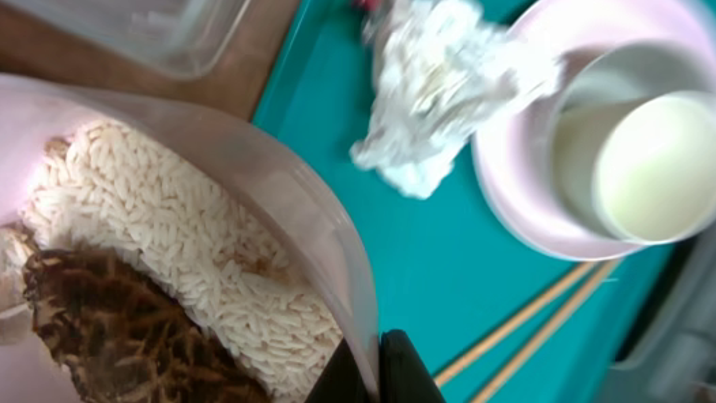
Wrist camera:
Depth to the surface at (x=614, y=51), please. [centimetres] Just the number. 23.8
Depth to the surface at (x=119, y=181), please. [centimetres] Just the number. 11.6
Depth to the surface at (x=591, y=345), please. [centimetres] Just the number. 33.5
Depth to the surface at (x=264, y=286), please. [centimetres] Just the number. 12.0
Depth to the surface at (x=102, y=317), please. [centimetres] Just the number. 11.8
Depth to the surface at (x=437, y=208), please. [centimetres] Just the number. 29.9
